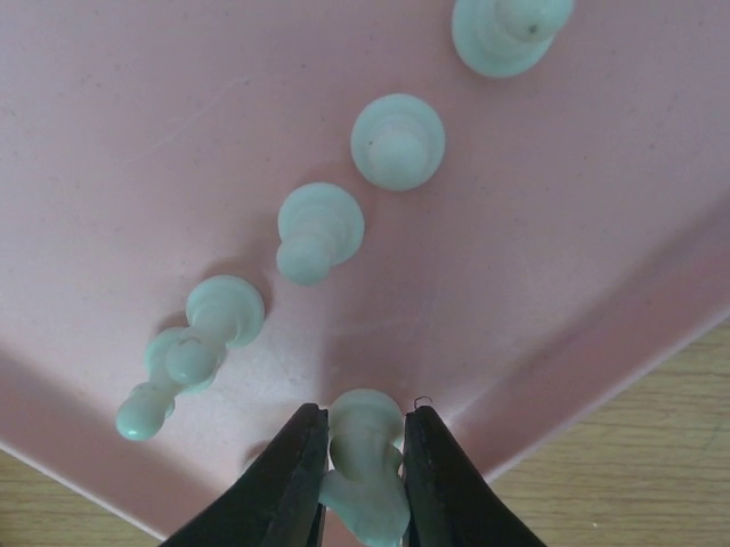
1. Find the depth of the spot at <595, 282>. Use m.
approximately 0.088 m
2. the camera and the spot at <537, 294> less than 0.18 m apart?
yes
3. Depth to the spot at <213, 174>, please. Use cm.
approximately 8.3 cm
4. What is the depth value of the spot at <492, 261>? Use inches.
approximately 3.4 in
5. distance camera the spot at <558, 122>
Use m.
approximately 0.076 m
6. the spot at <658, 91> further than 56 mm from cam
yes
